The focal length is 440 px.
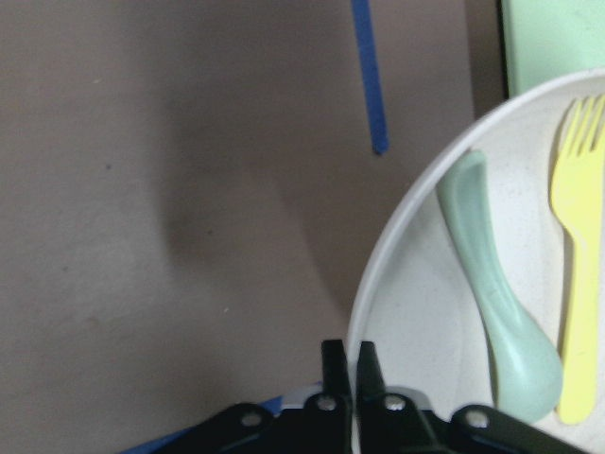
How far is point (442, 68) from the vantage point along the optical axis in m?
0.267

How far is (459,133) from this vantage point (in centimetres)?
27.6

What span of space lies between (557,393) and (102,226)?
0.233 meters

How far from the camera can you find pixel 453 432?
100 mm

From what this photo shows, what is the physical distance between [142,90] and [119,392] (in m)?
0.163

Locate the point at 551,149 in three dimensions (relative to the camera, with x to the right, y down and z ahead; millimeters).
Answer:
(99, -31, 182)

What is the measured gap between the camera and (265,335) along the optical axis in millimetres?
261

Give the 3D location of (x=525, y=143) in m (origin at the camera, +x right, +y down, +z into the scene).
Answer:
(0.085, -0.033, 0.175)

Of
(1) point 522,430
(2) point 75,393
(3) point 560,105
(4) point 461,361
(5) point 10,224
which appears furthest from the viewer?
(2) point 75,393

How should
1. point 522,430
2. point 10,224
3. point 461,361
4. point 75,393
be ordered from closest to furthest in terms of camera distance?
1. point 522,430
2. point 461,361
3. point 10,224
4. point 75,393

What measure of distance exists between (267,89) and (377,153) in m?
0.074

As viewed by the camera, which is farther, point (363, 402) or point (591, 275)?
point (591, 275)

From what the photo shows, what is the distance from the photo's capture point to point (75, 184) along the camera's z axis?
0.219 meters

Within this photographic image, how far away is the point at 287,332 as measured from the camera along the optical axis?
265mm

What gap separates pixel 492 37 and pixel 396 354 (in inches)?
8.22

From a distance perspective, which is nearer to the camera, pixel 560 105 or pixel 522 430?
pixel 522 430

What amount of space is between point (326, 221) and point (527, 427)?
17.3 centimetres

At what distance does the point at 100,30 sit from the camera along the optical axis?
21.2 cm

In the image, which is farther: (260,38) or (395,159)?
(395,159)

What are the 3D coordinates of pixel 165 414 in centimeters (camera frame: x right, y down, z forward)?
(-8.2, 10.7, 25.2)

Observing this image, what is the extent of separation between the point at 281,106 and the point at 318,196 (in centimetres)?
5.4

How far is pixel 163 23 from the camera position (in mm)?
219

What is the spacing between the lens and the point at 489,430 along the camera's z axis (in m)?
0.098
